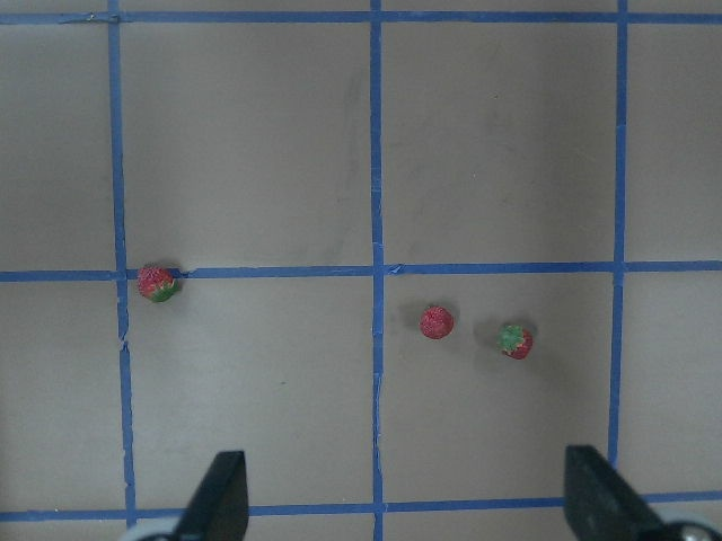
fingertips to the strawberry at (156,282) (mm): 371
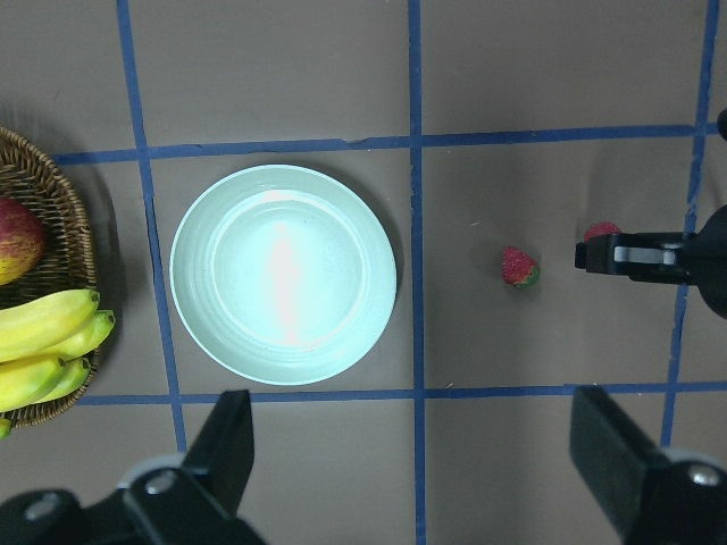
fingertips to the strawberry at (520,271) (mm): 315
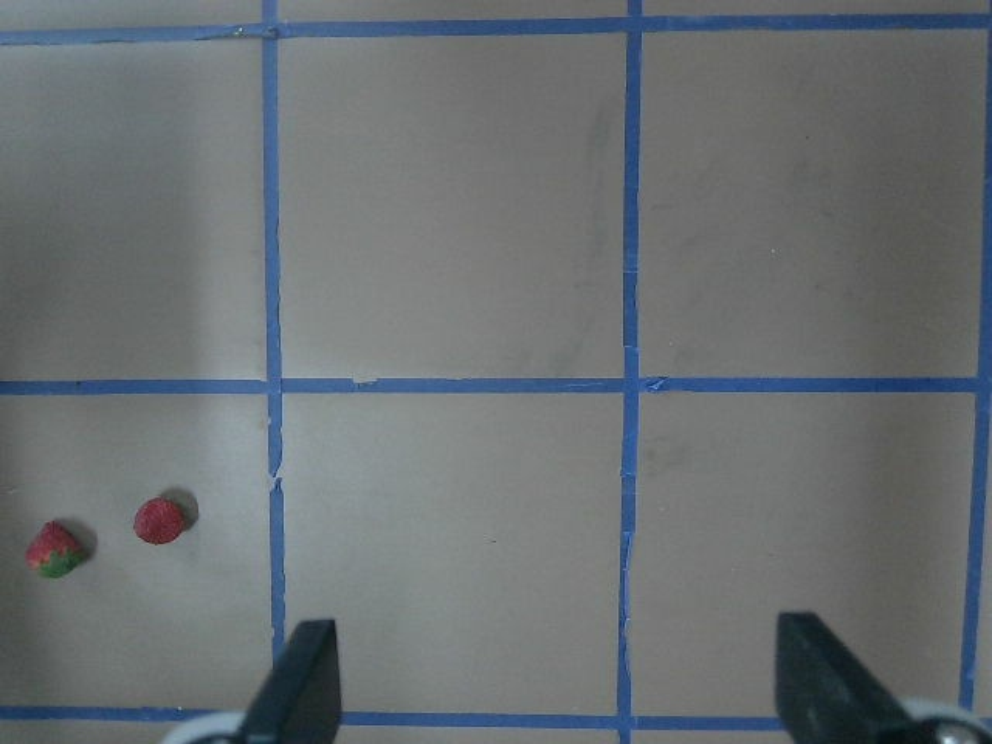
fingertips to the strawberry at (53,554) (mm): 448
